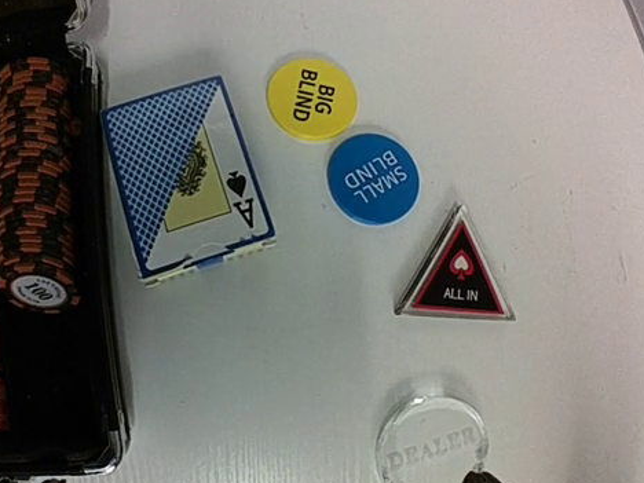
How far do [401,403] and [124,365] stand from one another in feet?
0.468

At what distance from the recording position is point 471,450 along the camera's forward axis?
23.3 cm

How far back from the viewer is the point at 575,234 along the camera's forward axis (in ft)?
0.904

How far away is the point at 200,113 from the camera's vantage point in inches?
8.73

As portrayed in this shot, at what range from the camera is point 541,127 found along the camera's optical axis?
0.285 m

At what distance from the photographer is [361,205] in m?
0.246

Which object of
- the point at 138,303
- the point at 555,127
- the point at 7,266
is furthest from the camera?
the point at 555,127

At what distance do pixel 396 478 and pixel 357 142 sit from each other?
0.179 m

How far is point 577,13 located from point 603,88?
69mm

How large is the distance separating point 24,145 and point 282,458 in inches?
7.68

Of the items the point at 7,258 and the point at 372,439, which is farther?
the point at 372,439

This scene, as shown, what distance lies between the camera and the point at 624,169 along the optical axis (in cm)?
29.6

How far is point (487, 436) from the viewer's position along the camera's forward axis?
0.240 m

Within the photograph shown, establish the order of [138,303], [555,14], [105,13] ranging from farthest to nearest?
1. [555,14]
2. [105,13]
3. [138,303]

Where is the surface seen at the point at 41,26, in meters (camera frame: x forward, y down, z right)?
(0.193, -0.112, -0.137)

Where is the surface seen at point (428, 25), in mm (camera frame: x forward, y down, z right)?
(283, -140, 72)

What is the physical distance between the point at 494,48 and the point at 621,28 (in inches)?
6.25

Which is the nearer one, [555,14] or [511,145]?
[511,145]

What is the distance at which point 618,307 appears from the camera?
10.79 inches

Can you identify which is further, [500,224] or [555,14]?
[555,14]

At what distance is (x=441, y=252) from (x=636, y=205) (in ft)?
0.573

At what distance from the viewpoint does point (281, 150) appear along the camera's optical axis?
24.8cm

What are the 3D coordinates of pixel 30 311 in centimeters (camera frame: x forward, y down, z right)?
(19.6, 3.3, -14.0)
